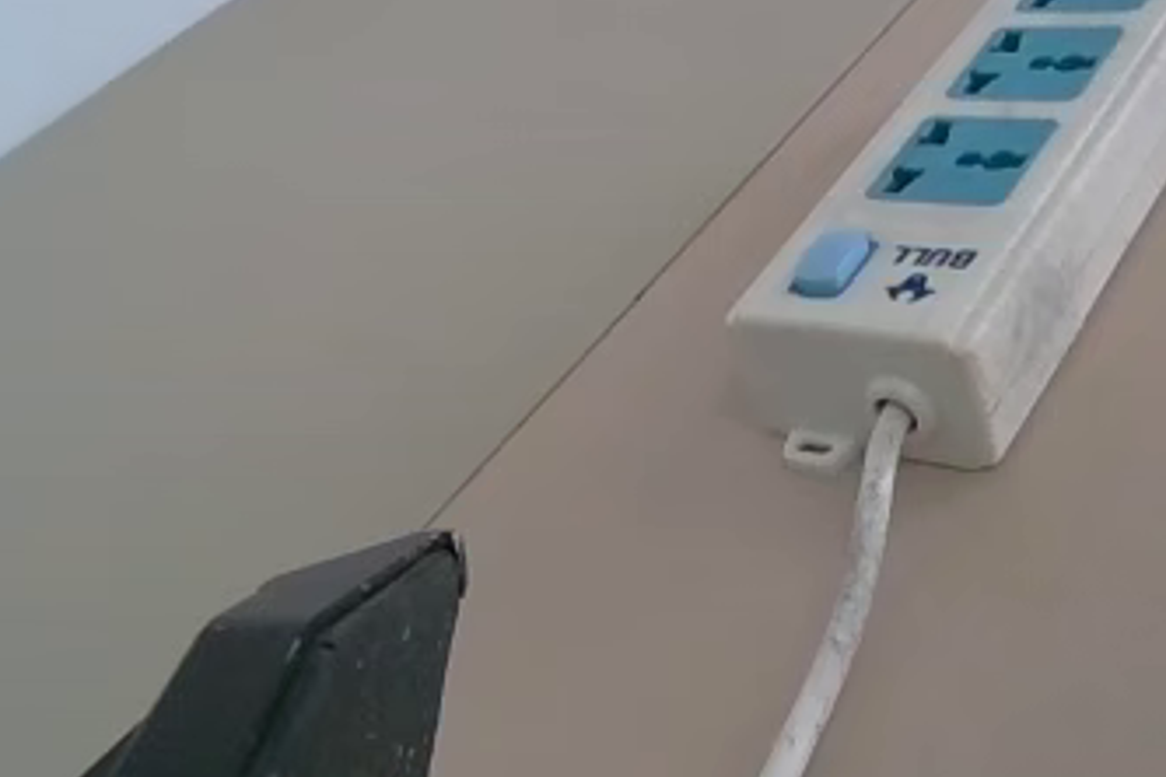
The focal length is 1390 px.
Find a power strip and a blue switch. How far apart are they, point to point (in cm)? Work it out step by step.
Power strip: at (940, 281), depth ~ 26.0 cm
Blue switch: at (838, 253), depth ~ 27.2 cm
Difference across the image ~ 2.0 cm
Depth difference = 27.2 - 26.0 = 1.2 cm
Distance = sqrt(difference across the image**2 + depth difference**2) = sqrt(2.0**2 + 1.2**2) = 2.3 cm
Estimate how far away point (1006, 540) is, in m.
0.255
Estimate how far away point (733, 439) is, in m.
0.300
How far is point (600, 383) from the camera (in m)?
0.330
